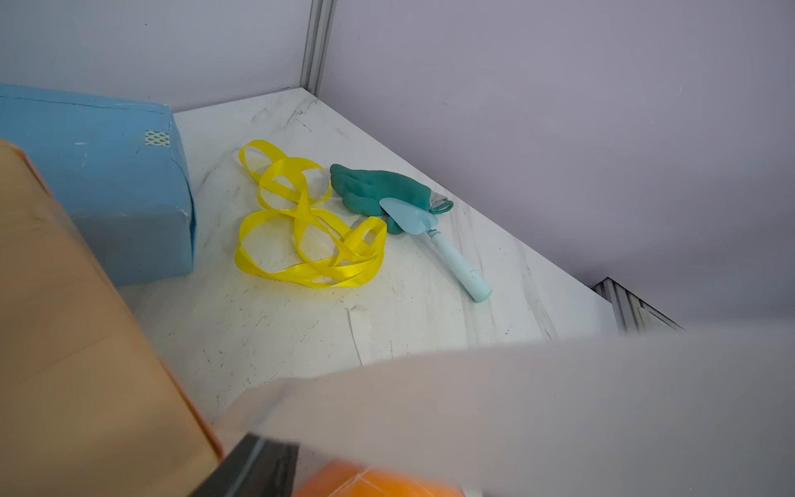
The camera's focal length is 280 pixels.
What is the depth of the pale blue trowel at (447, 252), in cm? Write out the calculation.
Physical size ≈ 18.9 cm
Edges: (393, 198), (490, 294)
Size in pixels = √((490 - 393)² + (294 - 198)²) = 136 px
Distance from the camera = focal length · physical size / size in pixels = 280 · 18.9 / 136 = 38.9 cm
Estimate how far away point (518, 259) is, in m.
0.480
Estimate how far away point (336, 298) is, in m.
0.292
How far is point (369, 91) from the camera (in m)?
0.577
